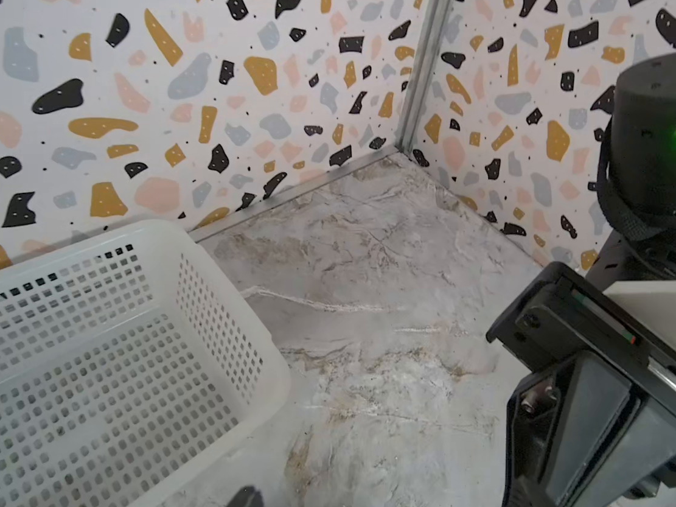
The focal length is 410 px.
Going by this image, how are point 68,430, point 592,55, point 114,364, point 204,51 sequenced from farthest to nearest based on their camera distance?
point 592,55 > point 204,51 > point 114,364 > point 68,430

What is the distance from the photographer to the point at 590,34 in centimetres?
56.7

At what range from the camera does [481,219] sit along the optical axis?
0.737 meters

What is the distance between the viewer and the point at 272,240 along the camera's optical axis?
639 mm

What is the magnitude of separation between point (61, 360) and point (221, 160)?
304 mm

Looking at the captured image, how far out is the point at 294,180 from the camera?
29.54 inches

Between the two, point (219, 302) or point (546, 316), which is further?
point (219, 302)

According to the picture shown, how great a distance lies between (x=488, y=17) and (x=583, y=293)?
0.645 meters

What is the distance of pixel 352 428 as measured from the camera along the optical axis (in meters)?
0.467

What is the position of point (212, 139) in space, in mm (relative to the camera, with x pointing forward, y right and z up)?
(596, -167, 144)

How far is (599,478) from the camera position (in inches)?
5.17

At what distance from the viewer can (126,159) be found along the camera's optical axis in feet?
1.749

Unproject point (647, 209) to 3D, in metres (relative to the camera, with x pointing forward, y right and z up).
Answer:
(0.178, 0.146, 0.019)

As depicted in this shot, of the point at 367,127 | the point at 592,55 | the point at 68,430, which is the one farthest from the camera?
the point at 367,127

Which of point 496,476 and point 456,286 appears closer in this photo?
point 496,476

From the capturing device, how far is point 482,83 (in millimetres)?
715

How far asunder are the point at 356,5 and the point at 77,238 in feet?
1.567

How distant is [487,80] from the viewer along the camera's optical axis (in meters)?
0.705

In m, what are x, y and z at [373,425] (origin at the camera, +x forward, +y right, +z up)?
(0.471, 0.044, -0.190)

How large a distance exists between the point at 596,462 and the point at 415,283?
0.486 metres

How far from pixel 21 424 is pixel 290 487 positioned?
270 millimetres

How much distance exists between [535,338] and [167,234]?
0.428 metres

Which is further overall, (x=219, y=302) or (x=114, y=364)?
(x=114, y=364)
